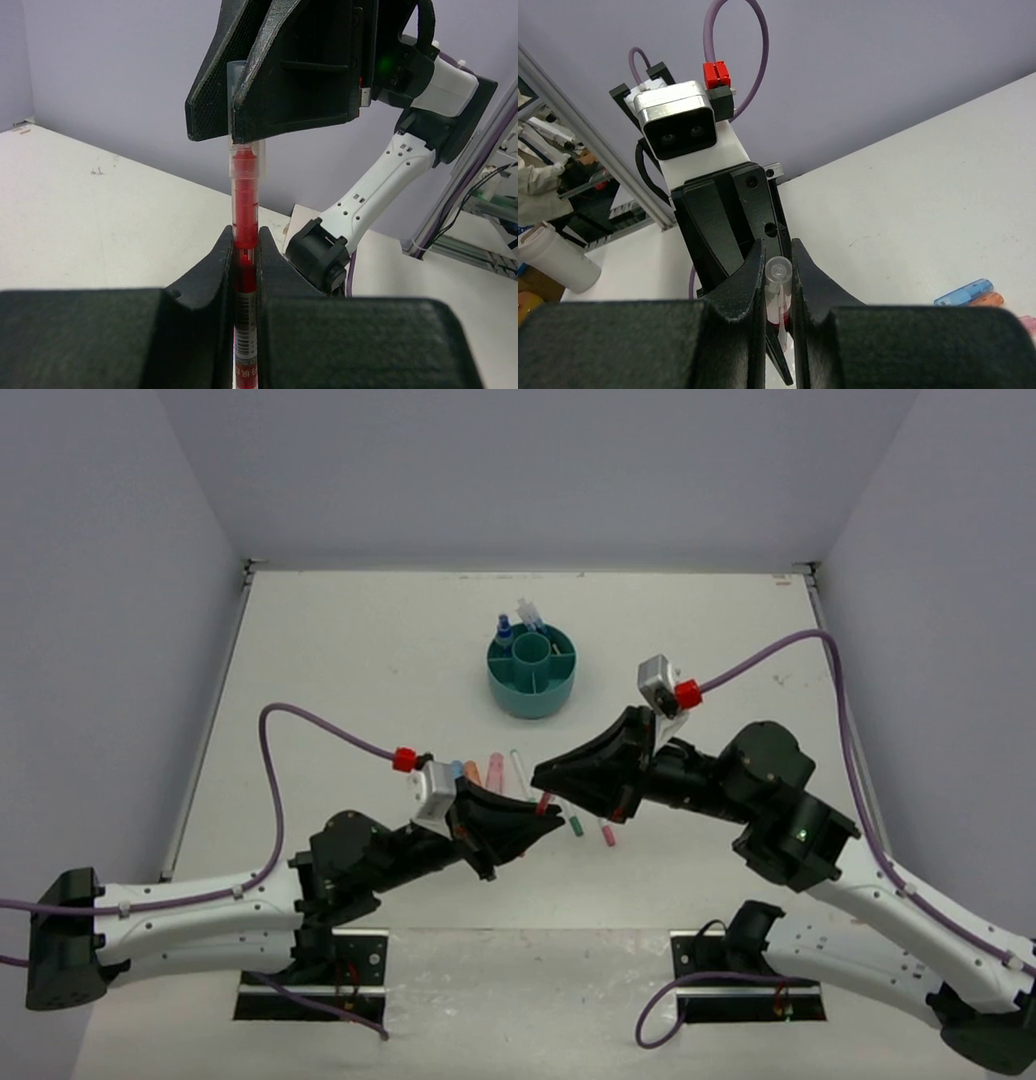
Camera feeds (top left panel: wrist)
- measured depth of the red pen at [245, 203]: 0.11 m.
- measured depth of the spot at pixel [39, 110]: 0.83 m.
- measured depth of the spot at pixel [455, 151]: 0.45 m.
- measured depth of the spot at pixel [455, 103]: 0.38 m.
- measured depth of the spot at pixel [184, 160]: 0.79 m.
